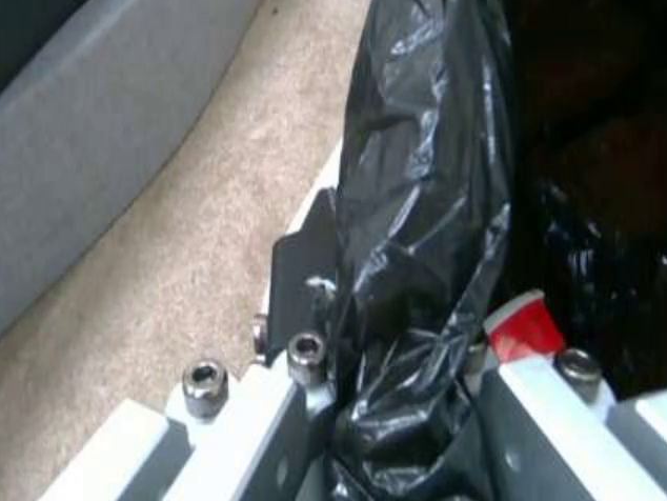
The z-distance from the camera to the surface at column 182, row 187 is 60.8 centimeters.
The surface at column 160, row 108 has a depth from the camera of 59.4 centimeters.
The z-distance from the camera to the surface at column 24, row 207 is 48.9 centimeters.
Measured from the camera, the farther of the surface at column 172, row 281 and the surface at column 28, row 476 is the surface at column 172, row 281.
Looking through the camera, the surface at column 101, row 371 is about 49.1 centimeters away.
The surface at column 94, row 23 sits 48.7 centimeters from the camera.
